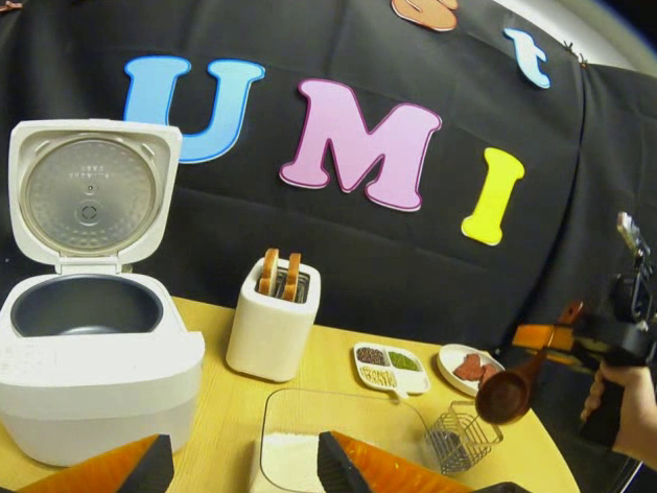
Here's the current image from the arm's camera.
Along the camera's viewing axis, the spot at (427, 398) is 57 cm out.
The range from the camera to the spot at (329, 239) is 79 cm.
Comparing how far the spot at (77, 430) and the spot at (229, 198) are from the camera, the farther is the spot at (229, 198).
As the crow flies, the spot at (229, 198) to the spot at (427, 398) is 63 cm.
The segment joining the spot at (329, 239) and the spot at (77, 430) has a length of 67 cm.
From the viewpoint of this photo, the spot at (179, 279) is 73 cm away.
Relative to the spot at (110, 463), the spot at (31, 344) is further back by 10 cm.
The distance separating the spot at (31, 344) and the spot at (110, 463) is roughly 19 cm.
